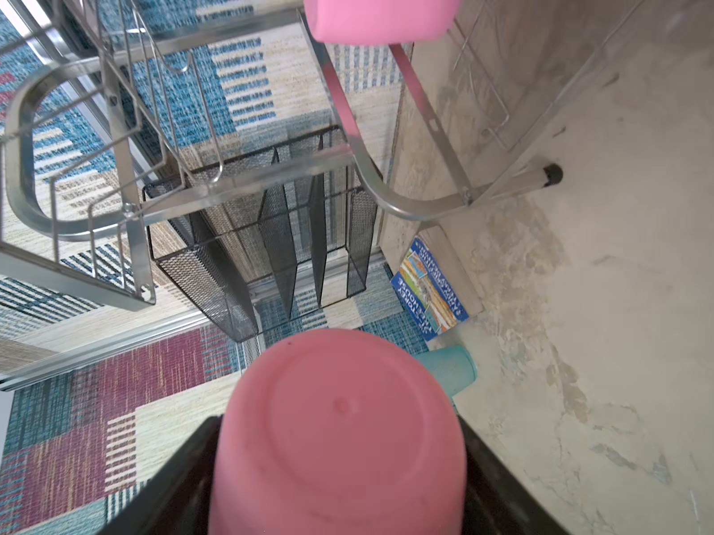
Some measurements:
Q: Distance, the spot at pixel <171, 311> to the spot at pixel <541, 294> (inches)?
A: 28.9 inches or so.
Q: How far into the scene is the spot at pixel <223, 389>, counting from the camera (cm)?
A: Roughly 67.0 centimeters from the viewpoint.
